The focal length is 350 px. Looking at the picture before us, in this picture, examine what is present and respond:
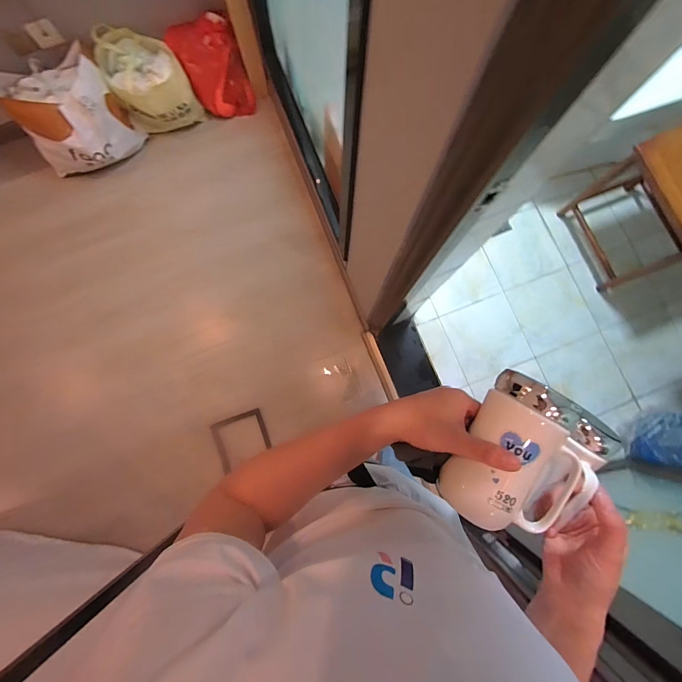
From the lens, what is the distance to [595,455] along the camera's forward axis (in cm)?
36.5

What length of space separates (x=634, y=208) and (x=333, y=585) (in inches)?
81.13

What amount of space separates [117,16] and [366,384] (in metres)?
1.671

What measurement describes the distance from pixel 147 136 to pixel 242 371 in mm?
1196

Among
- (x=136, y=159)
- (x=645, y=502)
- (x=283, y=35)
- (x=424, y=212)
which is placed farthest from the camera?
(x=136, y=159)

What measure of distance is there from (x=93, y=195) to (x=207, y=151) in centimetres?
56.9

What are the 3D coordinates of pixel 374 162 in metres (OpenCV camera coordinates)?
(0.102, -0.547, 1.077)

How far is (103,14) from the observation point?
1.263 meters

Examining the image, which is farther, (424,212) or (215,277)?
(215,277)

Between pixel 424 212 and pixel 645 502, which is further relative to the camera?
pixel 645 502

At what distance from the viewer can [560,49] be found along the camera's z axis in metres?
0.238

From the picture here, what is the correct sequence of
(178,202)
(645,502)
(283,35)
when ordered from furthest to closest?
(178,202) → (645,502) → (283,35)

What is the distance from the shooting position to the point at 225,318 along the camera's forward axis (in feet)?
6.771

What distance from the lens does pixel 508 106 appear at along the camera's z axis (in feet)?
0.961

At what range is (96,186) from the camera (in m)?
1.626

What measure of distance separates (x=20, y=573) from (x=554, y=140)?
2610 mm

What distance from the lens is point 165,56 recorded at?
1.302m

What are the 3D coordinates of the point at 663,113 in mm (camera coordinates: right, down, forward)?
(1117, -788, 1215)

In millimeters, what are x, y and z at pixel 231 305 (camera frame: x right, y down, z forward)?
(-643, -208, 2057)

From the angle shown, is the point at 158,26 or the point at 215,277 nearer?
the point at 158,26

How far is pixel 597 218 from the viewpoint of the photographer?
1741 mm

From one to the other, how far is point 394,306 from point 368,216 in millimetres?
419

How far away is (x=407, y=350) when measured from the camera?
1.487 metres
